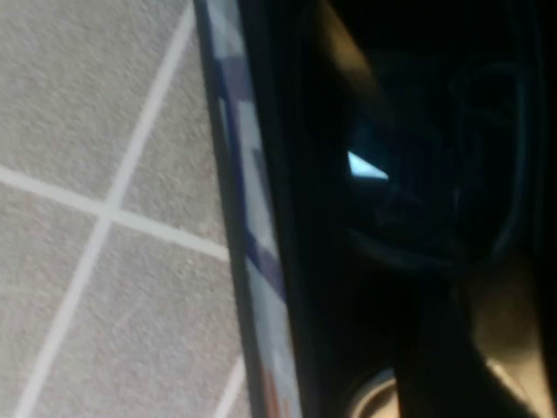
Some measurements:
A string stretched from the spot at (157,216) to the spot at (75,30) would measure 1.5 inches.
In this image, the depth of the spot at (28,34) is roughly 4.9 inches.
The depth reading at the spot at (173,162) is 5.3 inches.
